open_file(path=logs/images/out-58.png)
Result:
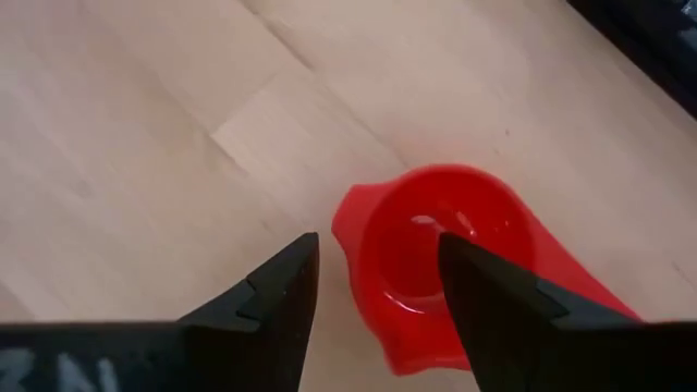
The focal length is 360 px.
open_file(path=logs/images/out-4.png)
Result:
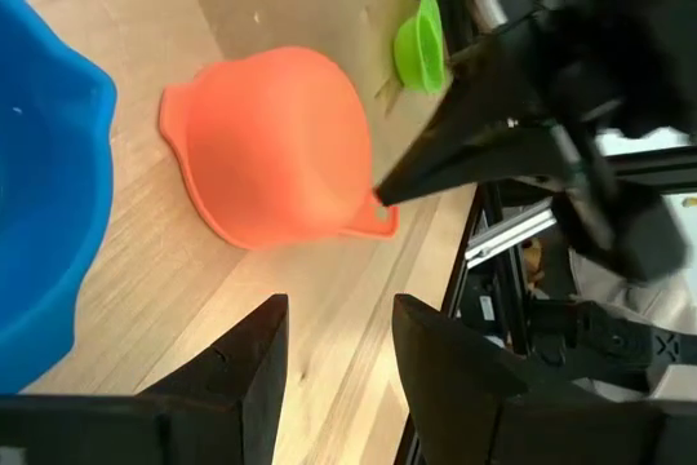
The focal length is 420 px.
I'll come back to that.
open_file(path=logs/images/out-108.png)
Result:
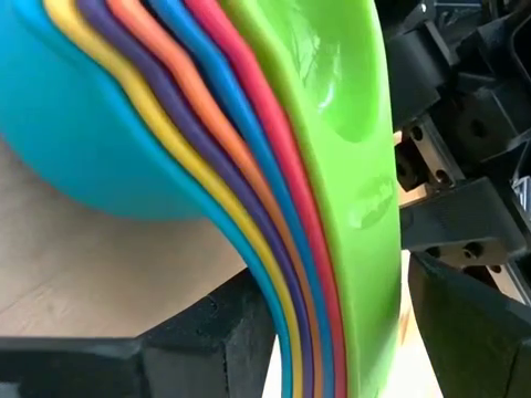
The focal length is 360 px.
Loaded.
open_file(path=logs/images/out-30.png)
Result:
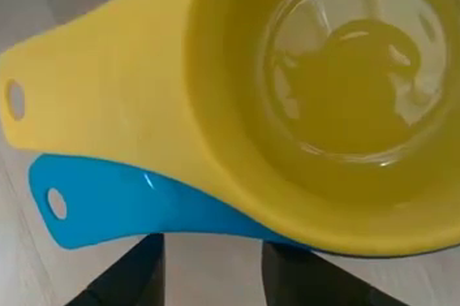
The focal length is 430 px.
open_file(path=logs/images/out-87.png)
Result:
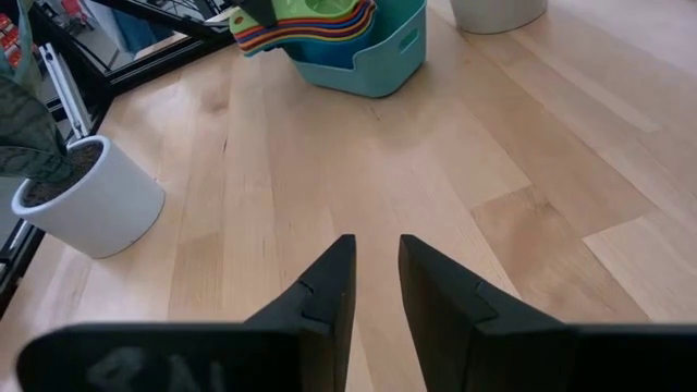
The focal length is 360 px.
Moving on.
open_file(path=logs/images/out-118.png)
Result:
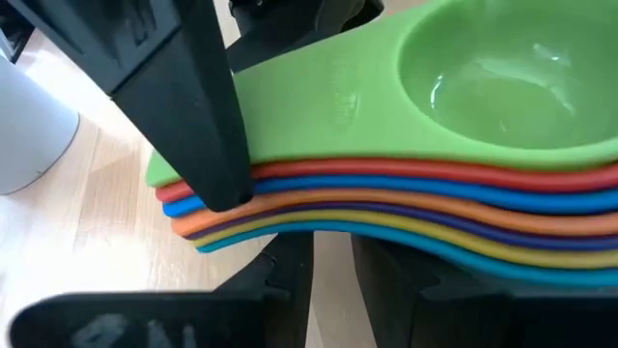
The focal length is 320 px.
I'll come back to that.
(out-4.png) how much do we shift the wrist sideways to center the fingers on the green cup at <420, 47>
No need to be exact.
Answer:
right by 7cm
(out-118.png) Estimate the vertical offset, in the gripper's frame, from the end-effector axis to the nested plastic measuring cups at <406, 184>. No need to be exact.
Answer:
up by 3cm
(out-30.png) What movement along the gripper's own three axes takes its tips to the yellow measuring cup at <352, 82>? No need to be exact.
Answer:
right by 3cm, then up by 4cm, then forward by 2cm
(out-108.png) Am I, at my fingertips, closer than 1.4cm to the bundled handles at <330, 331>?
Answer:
no
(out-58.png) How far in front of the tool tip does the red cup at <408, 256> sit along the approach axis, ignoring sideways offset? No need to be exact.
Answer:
2cm
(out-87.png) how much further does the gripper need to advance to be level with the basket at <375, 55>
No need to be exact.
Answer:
25cm
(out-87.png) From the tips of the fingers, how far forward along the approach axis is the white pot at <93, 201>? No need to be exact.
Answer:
18cm
